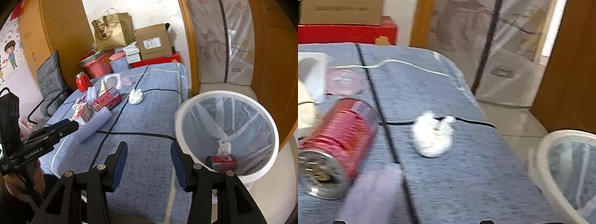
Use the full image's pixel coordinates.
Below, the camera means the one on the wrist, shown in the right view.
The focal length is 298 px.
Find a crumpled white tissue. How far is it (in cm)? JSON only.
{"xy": [433, 133], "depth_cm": 28.2}
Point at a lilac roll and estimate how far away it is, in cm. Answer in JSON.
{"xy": [369, 223], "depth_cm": 17.9}
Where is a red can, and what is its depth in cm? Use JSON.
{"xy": [341, 148], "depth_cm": 21.3}
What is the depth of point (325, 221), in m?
0.209
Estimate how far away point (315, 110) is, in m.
0.266
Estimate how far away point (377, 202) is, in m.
0.190
